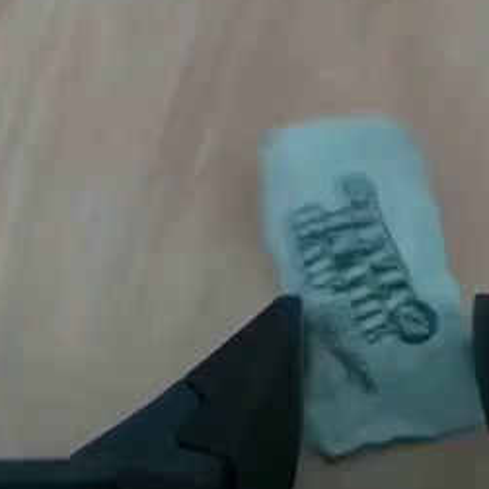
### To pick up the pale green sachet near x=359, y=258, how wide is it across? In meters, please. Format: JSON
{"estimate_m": 0.030}

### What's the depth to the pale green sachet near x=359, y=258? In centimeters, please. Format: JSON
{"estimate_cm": 11.7}

